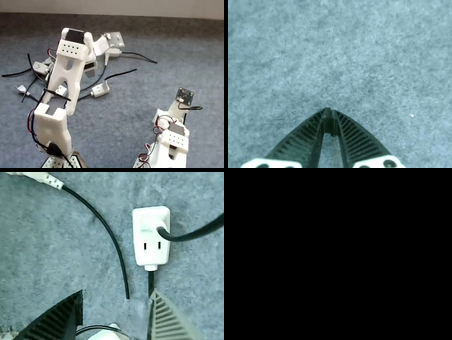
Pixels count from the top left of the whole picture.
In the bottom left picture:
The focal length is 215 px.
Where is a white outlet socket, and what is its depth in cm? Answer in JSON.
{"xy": [151, 243], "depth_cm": 17.9}
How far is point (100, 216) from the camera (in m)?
0.196
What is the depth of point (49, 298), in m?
0.235
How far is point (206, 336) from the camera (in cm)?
22.5
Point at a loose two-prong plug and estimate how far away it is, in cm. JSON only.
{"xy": [4, 335], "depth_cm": 26.6}
